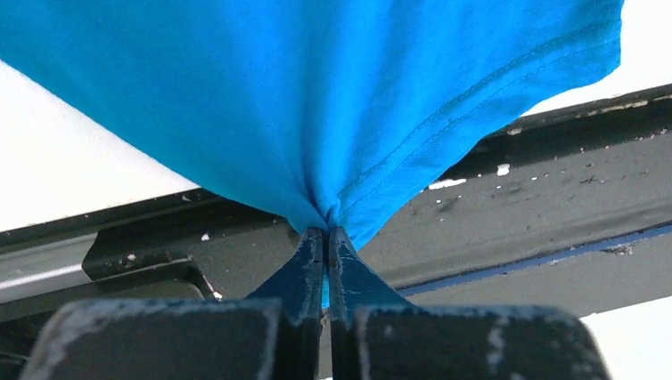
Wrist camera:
<question>Looking at this photo, what's the depth of the rail @ 529,195?</question>
<answer>Approx. 167 mm.</answer>
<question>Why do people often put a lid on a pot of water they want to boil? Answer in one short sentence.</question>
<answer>The lid traps heat so the water boils faster.</answer>
<question>Tell me the distance from the viewpoint to the surface at 441,141.</question>
<answer>Approx. 142 mm.</answer>
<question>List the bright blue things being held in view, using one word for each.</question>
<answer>Cloth</answer>
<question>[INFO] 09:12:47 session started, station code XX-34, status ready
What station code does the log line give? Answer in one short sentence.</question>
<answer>The station code is XX-34.</answer>
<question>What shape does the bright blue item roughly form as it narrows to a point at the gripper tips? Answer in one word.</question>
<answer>Triangle</answer>
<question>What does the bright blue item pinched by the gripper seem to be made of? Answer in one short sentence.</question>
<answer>It seems to be made of soft fabric.</answer>
<question>The surface at 632,370 closer than 530 mm to the lens? Reply YES or NO.</question>
<answer>YES.</answer>
